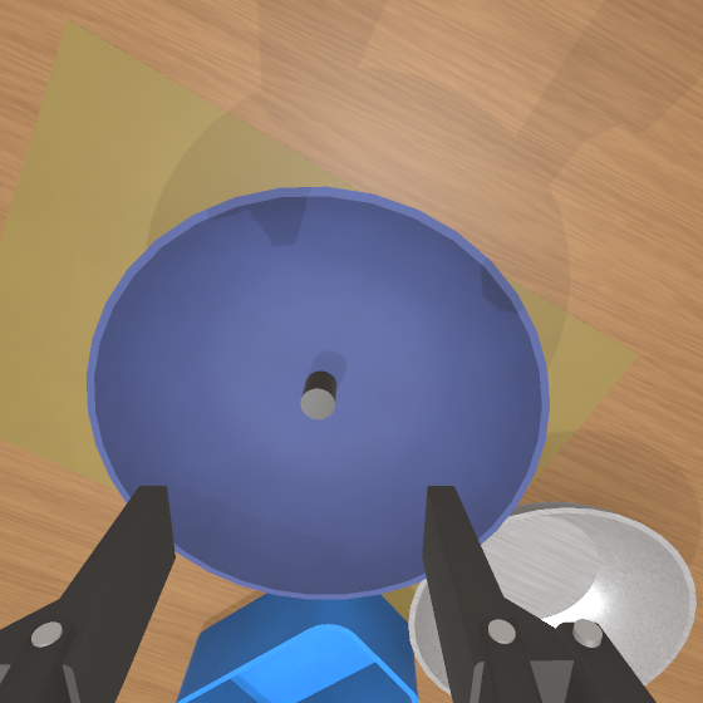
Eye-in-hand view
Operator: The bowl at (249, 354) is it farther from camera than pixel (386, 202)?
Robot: Yes.
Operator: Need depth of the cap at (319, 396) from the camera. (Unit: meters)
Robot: 0.235 meters.
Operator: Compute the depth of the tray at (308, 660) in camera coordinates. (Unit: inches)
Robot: 12.8 inches.
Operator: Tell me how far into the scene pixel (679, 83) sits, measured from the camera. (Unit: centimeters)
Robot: 20.8 centimeters.
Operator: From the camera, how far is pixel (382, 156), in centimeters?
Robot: 22.1 centimeters.
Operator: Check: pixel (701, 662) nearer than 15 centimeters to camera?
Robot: No.
